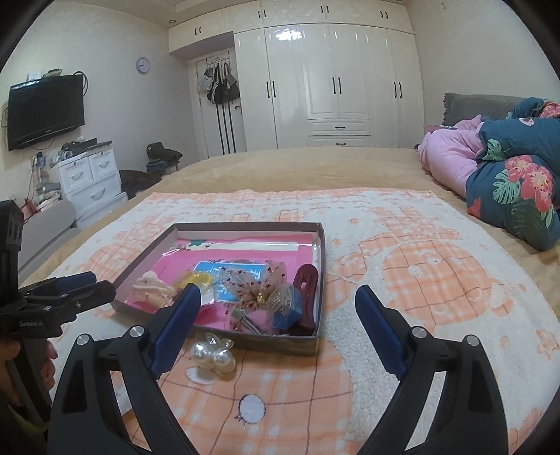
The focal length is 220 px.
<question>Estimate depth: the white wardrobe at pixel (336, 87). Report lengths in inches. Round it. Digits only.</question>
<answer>82</answer>
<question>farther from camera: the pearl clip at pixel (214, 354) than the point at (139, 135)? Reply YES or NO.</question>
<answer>NO</answer>
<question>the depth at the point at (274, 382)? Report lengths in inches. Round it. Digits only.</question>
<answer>7</answer>
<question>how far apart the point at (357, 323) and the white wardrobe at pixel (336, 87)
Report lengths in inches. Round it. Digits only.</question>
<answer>105</answer>
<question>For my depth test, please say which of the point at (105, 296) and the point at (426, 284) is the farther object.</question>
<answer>point at (426, 284)</answer>
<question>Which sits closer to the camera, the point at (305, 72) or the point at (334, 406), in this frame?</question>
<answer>point at (334, 406)</answer>
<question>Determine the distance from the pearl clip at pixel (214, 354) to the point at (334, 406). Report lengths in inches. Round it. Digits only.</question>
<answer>5</answer>
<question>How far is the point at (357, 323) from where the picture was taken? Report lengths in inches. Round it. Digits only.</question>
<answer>8</answer>
